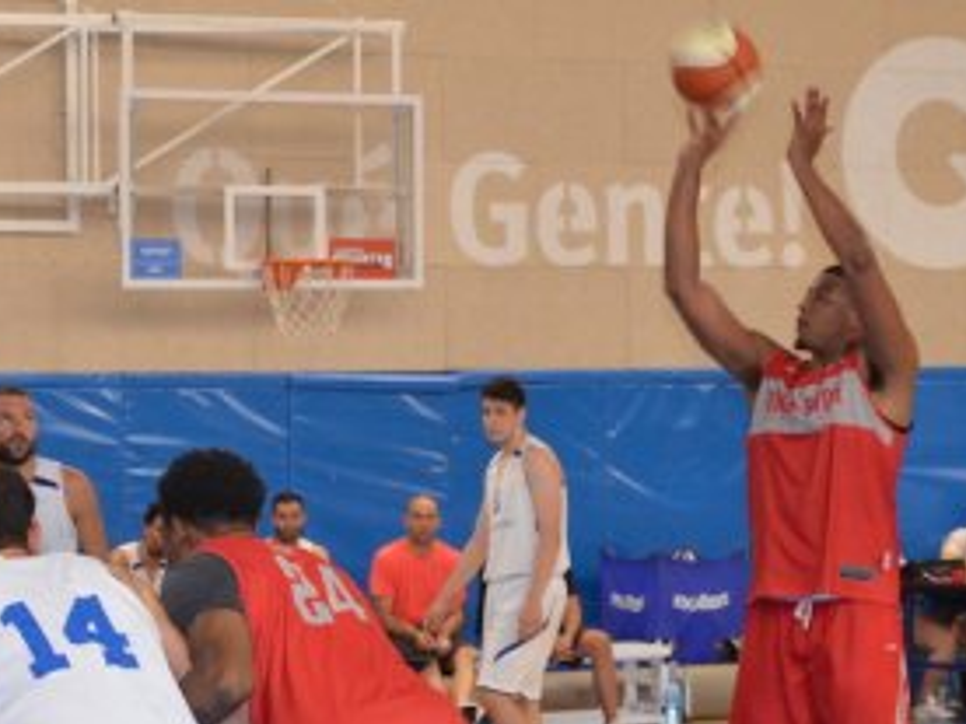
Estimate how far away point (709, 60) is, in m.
8.586
